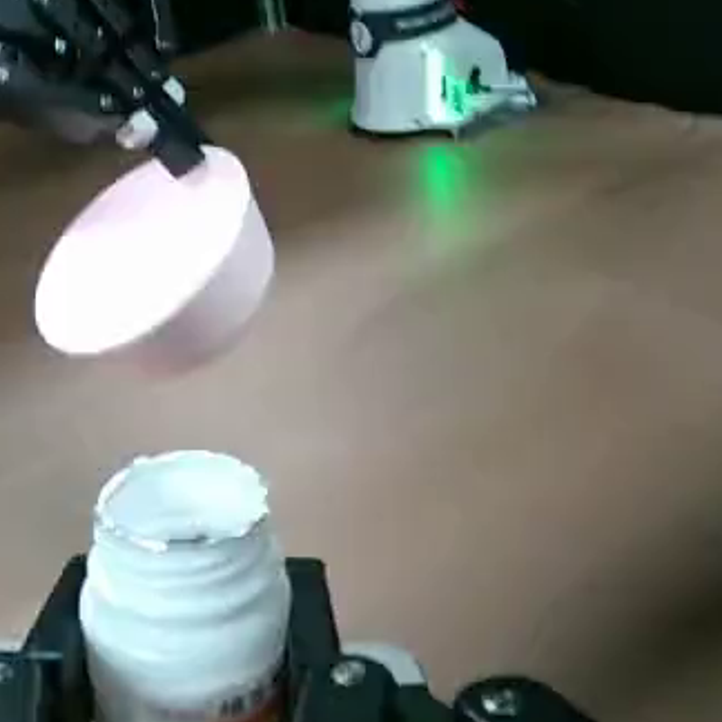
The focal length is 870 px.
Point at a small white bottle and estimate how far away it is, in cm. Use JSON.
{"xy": [188, 587], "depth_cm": 12.3}
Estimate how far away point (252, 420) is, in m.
0.618
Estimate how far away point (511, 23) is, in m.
1.118
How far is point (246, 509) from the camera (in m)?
0.130
